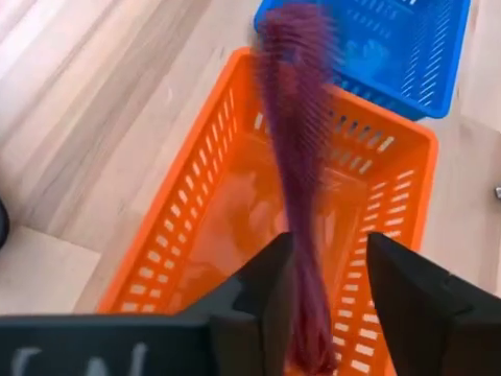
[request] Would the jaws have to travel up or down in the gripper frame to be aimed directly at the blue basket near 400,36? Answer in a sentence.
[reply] In the tool frame, the vertical direction toward the blue basket near 400,36 is up.
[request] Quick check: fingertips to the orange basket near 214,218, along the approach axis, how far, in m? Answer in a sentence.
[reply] Measured along the approach axis, the fingertips are short of the orange basket near 214,218 by 0.074 meters.
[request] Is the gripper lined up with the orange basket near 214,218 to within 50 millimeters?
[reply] No
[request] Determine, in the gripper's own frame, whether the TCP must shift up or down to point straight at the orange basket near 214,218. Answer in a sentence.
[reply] In the end effector's frame, pointing straight at the orange basket near 214,218 requires the gripper to move down.
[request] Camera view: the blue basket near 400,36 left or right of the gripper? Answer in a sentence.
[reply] Relative to my fingers, the blue basket near 400,36 is on my right.
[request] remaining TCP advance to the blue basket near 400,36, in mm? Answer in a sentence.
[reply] Depth-wise, along the approach, the blue basket near 400,36 lies in front of the fingers by 201 millimeters.
